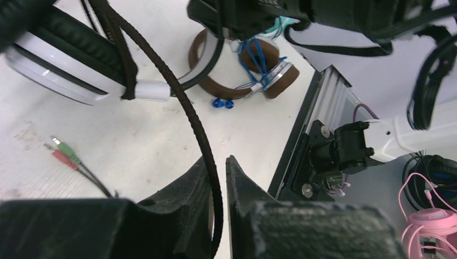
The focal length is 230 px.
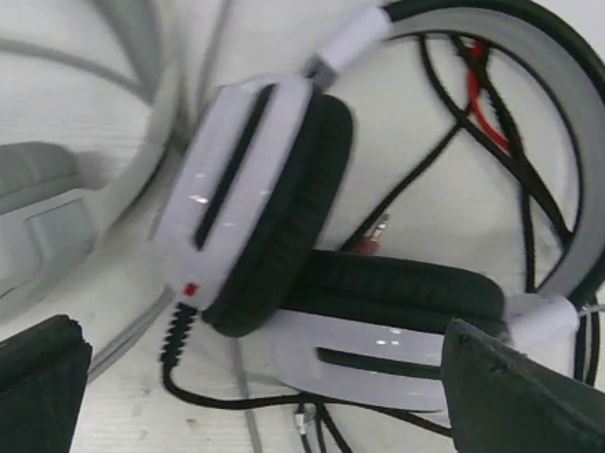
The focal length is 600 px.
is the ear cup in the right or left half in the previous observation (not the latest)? Left.
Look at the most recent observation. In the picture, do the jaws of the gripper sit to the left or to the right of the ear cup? Left.
